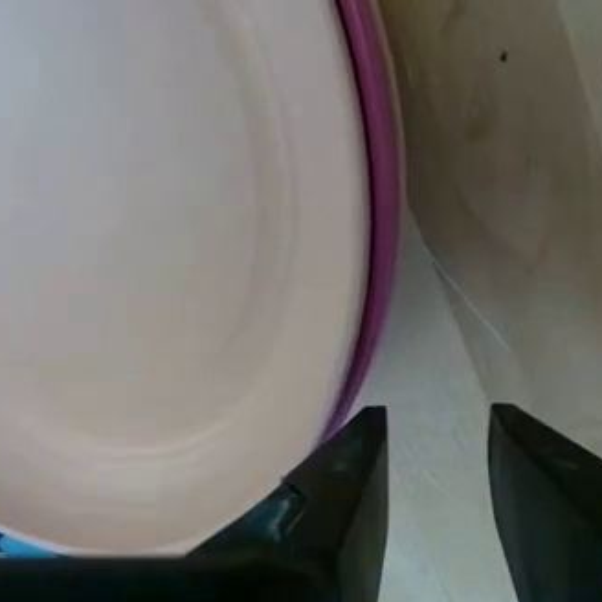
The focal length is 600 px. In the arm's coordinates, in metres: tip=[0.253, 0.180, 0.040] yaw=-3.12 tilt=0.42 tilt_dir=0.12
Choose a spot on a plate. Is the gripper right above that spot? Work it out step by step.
Plate: at (87, 219)
Going straight down, the gripper lands at: (503, 346)
Gap right in the picture ≈ -0.100 m
Gap up in the picture ≈ 0.027 m
Picture right, in the arm's axes = (cos(yaw), sin(yaw)) = (cos(-3.12), sin(-3.12)) = (-1.000, -0.022)
Picture up, in the arm's axes = (-sin(yaw), cos(yaw)) = (0.022, -1.000)
Move = gap right × picture right + gap up × picture up = -0.100 × (-1.000, -0.022) + 0.027 × (0.022, -1.000) = (0.101, -0.025) m
Target = tip + move = (0.253, 0.180) + (0.101, -0.025) = (0.354, 0.155) m
Distance to move = √(0.101² + (-0.025)²) = 0.104 m
Lined up (within 0.02 m)? 0.104 ≥ 0.02, so no
